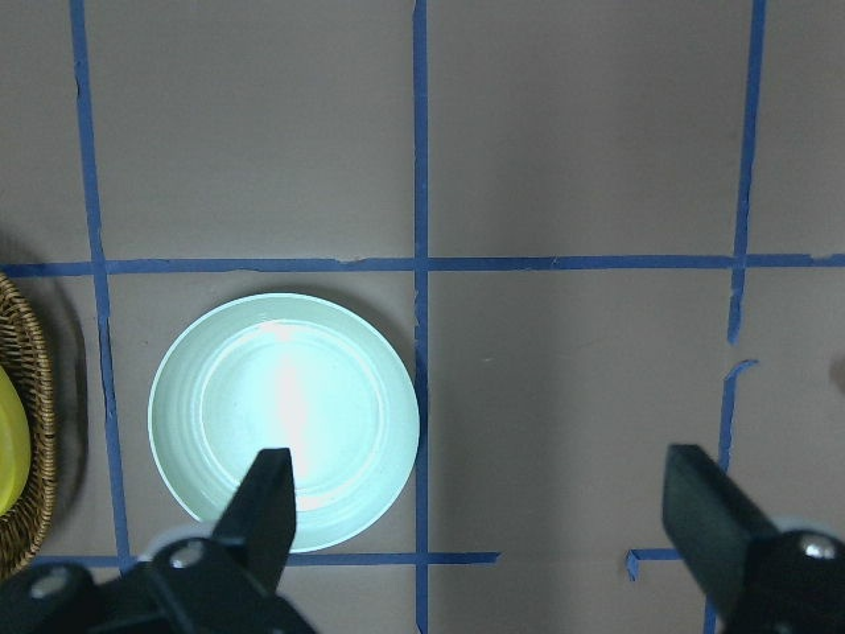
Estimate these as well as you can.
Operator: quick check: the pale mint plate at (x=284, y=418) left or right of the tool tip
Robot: Left
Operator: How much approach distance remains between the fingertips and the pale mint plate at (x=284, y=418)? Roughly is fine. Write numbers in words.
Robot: Twelve inches
